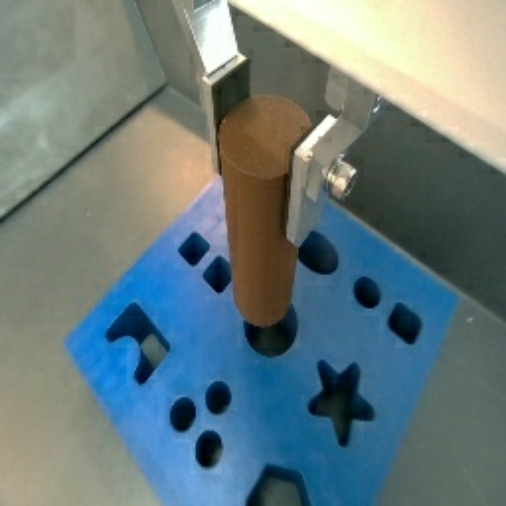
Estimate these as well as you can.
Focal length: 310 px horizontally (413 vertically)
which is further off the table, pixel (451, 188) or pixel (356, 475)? Pixel (451, 188)
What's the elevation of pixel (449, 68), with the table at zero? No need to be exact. About 24 cm
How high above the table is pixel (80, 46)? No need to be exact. About 6 cm
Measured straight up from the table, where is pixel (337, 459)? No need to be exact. About 5 cm
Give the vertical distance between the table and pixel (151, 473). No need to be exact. About 5 cm
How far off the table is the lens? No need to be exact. About 28 cm
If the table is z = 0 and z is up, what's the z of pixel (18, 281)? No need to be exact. About 0 cm
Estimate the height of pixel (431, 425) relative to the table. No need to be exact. About 0 cm
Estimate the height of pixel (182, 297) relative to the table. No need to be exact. About 5 cm
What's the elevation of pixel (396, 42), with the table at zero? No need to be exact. About 24 cm
